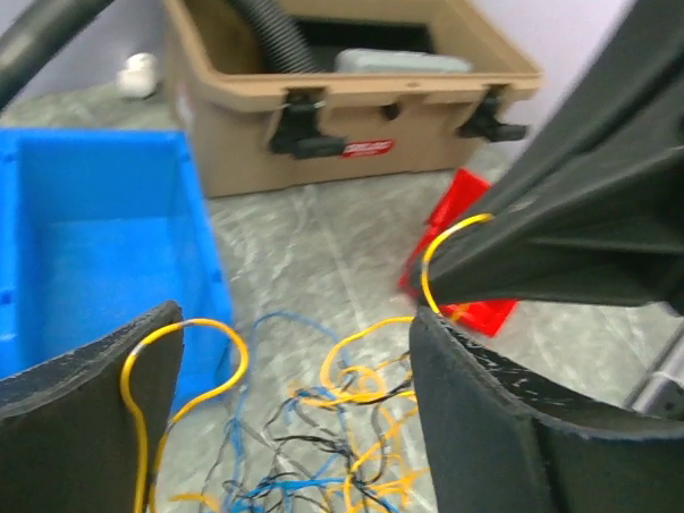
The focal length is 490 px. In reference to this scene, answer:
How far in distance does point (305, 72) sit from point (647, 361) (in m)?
0.552

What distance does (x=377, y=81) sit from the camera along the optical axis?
0.505 meters

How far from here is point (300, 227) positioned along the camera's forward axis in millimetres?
586

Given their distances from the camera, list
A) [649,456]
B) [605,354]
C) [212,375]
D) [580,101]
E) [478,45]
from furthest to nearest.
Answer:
[478,45], [605,354], [212,375], [580,101], [649,456]

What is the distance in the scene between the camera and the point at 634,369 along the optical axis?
0.619m

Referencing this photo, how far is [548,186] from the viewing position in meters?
0.135

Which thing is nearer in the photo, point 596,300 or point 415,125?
point 596,300

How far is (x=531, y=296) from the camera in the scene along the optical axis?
157 mm

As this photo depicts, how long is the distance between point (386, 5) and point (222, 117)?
0.359 metres

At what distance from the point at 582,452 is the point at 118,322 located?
17.74 inches

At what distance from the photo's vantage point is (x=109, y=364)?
0.308 feet

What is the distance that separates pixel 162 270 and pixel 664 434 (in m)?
0.491

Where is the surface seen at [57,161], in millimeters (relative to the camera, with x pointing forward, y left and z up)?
(423, 256, 85)

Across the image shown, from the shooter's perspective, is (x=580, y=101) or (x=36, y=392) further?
(x=580, y=101)

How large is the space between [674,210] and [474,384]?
0.332ft

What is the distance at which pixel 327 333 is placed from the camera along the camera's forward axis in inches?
20.06

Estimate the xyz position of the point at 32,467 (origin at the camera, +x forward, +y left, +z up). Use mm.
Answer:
(69, 45, -31)

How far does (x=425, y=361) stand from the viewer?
5.06 inches

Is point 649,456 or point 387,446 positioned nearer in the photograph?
point 649,456

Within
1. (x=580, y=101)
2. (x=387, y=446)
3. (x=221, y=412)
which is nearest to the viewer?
(x=580, y=101)

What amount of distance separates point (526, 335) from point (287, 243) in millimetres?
306

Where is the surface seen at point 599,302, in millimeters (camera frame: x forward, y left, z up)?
(160, -82, -15)

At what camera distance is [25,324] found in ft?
1.103
